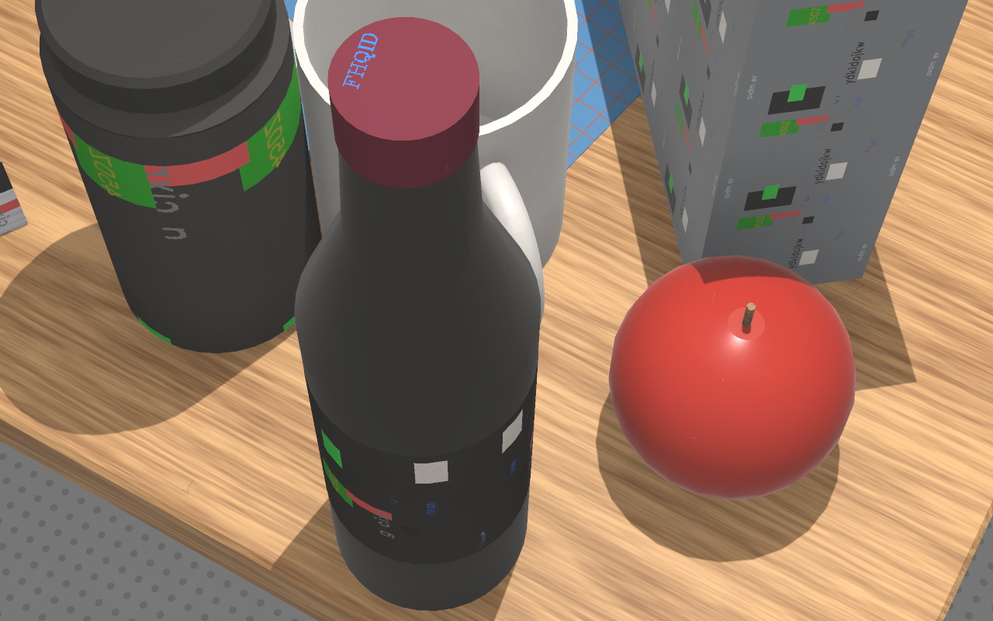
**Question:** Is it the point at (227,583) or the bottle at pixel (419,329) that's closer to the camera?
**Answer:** bottle at pixel (419,329)

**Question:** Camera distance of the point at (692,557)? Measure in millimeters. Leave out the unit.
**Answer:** 547

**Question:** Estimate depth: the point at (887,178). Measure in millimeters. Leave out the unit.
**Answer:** 538

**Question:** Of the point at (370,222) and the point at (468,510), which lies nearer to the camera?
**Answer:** point at (370,222)

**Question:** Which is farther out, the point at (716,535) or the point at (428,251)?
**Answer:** point at (716,535)

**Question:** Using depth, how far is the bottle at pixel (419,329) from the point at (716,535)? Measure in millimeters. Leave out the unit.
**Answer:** 186

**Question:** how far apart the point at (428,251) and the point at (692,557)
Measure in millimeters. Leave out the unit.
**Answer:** 204

